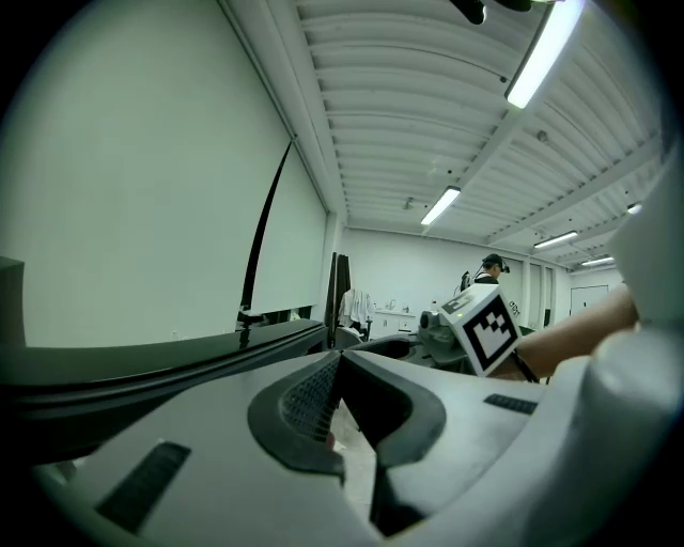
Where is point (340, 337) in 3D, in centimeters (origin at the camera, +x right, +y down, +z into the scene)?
(-0.3, 49.7, 120.5)

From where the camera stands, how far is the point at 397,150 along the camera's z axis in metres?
1.721

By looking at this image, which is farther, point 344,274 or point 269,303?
point 344,274

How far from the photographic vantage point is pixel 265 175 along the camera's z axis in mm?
1189

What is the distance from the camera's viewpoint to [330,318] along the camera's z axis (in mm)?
3017

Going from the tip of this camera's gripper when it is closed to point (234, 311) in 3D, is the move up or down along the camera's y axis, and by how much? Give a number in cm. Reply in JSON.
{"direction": "down", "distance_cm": 24.8}

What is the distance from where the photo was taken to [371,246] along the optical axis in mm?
3949

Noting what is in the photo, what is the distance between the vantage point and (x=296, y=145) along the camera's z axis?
4.817 feet

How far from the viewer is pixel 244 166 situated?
0.924 m

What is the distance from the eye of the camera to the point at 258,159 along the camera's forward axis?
1.037 meters

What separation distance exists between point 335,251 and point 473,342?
3.182 meters

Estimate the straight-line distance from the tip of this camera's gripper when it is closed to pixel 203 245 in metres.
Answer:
1.061

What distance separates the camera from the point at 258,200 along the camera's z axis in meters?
1.178

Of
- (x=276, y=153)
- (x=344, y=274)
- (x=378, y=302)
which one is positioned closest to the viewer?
(x=276, y=153)

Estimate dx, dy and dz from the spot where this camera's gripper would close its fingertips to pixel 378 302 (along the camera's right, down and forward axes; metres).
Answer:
(0.895, 0.652, 3.625)

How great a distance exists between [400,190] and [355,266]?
6.515 ft

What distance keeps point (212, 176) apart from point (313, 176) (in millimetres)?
1655

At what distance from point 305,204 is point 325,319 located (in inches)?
82.23

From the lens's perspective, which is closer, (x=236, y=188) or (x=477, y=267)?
(x=236, y=188)

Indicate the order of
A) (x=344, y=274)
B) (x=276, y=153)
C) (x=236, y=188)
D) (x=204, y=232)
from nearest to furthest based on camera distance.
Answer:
(x=204, y=232)
(x=236, y=188)
(x=276, y=153)
(x=344, y=274)

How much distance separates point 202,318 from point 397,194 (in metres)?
3.214

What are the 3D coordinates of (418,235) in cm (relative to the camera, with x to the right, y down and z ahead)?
(200.2, -97.3, 387.8)

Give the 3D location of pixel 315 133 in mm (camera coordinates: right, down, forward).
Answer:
(-271, -1532, 1425)

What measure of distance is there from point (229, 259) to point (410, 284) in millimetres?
3695

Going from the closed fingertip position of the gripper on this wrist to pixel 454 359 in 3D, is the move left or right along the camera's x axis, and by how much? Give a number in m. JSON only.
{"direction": "right", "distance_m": 0.099}

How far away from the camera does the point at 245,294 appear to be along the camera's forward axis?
1237mm
